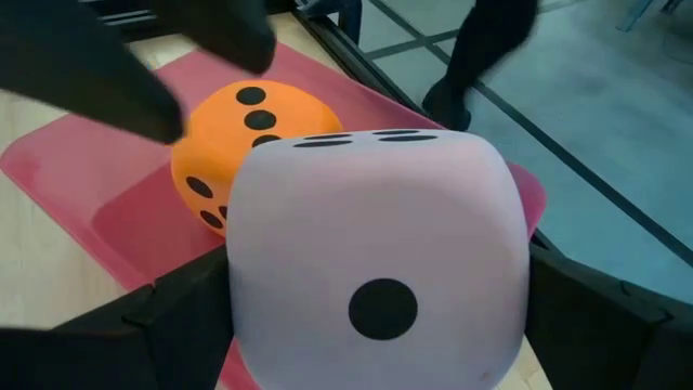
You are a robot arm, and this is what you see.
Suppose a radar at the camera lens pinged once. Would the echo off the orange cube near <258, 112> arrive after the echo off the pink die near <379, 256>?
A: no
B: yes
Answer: B
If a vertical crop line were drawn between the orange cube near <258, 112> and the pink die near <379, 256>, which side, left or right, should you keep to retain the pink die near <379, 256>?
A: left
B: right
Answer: B
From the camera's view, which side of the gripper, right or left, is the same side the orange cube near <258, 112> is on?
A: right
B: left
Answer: B
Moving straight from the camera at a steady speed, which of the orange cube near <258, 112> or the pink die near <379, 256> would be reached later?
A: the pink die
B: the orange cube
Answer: B
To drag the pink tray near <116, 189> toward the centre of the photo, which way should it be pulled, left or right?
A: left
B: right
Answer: B
